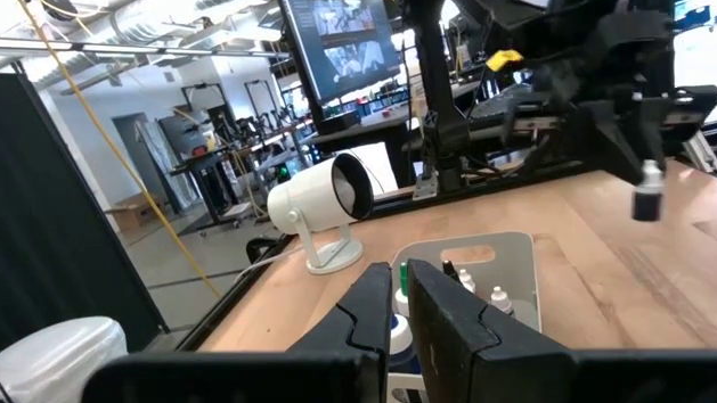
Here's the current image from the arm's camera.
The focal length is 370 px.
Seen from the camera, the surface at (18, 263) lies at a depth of 174 centimetres.
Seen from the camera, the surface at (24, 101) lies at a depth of 190 centimetres.
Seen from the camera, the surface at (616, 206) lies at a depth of 53 centimetres.
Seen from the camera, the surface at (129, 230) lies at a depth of 493 centimetres.
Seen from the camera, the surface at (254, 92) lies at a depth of 505 centimetres.
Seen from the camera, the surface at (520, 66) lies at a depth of 43 centimetres.
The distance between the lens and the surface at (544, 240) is 50 centimetres.
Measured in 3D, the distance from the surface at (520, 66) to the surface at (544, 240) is 23 centimetres.
